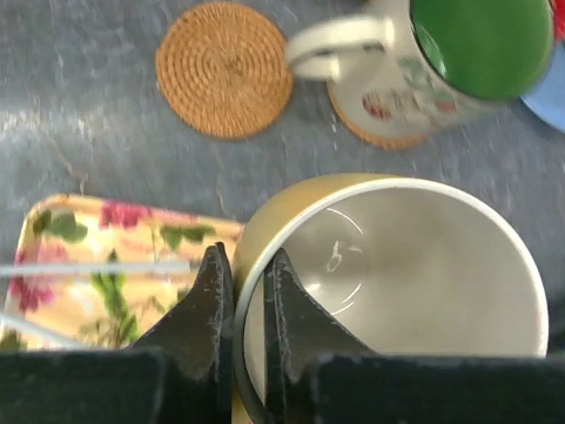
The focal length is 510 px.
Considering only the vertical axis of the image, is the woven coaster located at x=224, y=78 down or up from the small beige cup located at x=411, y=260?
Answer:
Up.
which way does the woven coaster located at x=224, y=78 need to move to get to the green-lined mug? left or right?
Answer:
Right.
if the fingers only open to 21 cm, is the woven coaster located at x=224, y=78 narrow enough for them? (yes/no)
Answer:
Yes.
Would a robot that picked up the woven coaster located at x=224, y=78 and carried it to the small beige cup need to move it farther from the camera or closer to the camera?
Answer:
Closer.
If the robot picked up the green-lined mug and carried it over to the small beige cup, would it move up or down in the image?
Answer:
Down.
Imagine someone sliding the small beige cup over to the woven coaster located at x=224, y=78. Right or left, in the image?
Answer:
Left.
